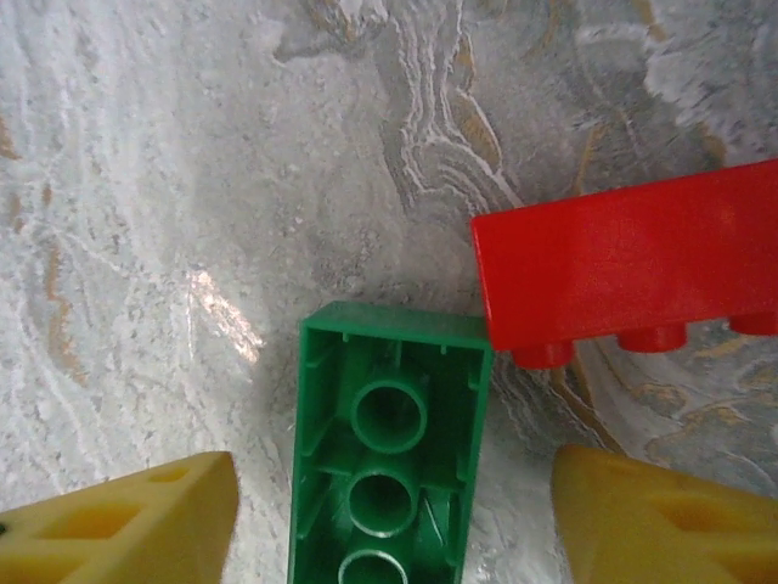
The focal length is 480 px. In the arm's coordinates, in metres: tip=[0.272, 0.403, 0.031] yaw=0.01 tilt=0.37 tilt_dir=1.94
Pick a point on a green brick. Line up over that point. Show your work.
Green brick: at (389, 402)
Where the gripper would land: (396, 472)
Gap right in the image ≈ -0.001 m
Gap up in the image ≈ 0.014 m
Image right, in the arm's axes = (cos(yaw), sin(yaw)) = (cos(0.01), sin(0.01)) = (1.000, 0.010)
Image up, in the arm's axes = (-sin(yaw), cos(yaw)) = (-0.010, 1.000)
Move = gap right · image right + gap up · image up = -0.001 · (1.000, 0.010) + 0.014 · (-0.010, 1.000) = (-0.001, 0.014) m
Goal = tip + move = (0.272, 0.403) + (-0.001, 0.014) = (0.271, 0.417) m
Length of the move = √((-0.001)² + 0.014²) = 0.014 m
Already lined up (within 0.02 m)? 0.014 < 0.02, so yes
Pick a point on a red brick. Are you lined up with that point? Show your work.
Red brick: at (625, 268)
Where the gripper would land: (396, 472)
Gap right in the image ≈ 0.034 m
Gap up in the image ≈ 0.041 m
Image right, in the arm's axes = (cos(yaw), sin(yaw)) = (cos(0.01), sin(0.01)) = (1.000, 0.010)
Image up, in the arm's axes = (-sin(yaw), cos(yaw)) = (-0.010, 1.000)
Move = gap right · image right + gap up · image up = 0.034 · (1.000, 0.010) + 0.041 · (-0.010, 1.000) = (0.034, 0.041) m
Goal = tip + move = (0.272, 0.403) + (0.034, 0.041) = (0.306, 0.444) m
Length of the move = √(0.034² + 0.041²) = 0.053 m
Lined up (within 0.02 m)? 0.053 ≥ 0.02, so no
